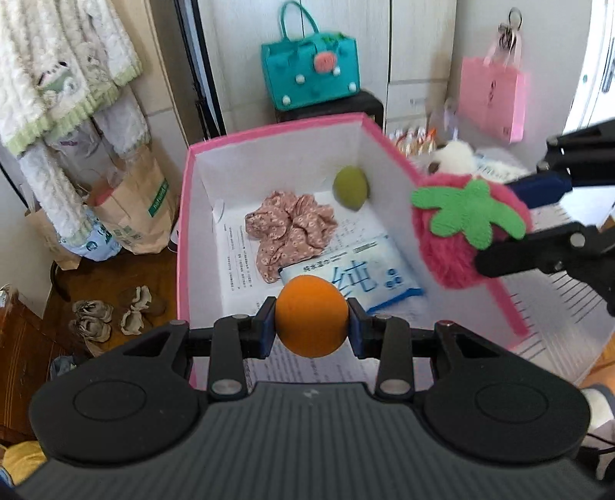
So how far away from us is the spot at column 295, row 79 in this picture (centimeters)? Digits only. 77.1
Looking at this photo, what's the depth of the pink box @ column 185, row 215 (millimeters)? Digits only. 216
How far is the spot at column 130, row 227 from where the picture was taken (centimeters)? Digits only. 85.6
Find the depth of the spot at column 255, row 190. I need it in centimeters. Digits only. 34.8
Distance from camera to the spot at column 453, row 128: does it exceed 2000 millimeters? nope
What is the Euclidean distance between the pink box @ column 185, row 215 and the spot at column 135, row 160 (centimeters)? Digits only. 87.1
